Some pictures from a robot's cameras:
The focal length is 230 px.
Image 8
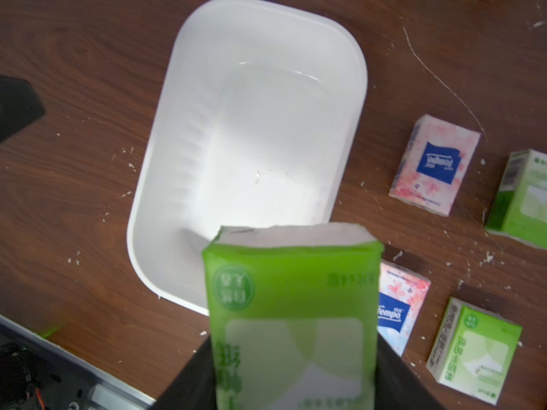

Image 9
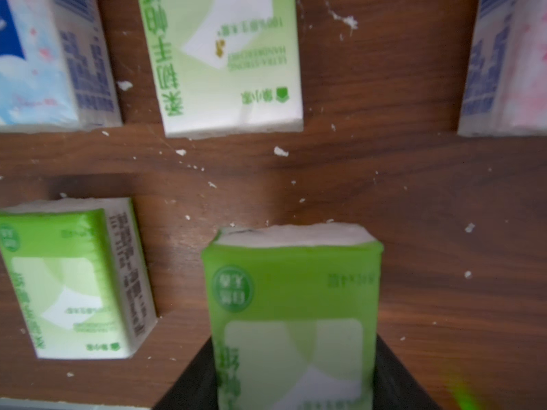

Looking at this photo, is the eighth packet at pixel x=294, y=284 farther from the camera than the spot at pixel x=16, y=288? Nope
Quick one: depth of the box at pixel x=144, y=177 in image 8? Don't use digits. Twenty-two centimetres
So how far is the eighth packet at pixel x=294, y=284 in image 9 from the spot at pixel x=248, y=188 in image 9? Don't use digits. Seven centimetres
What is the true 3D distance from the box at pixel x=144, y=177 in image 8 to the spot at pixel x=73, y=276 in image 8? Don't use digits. Nineteen centimetres
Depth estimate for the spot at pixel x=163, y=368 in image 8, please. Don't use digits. Twenty-eight centimetres
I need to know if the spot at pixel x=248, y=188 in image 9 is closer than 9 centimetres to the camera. Nope
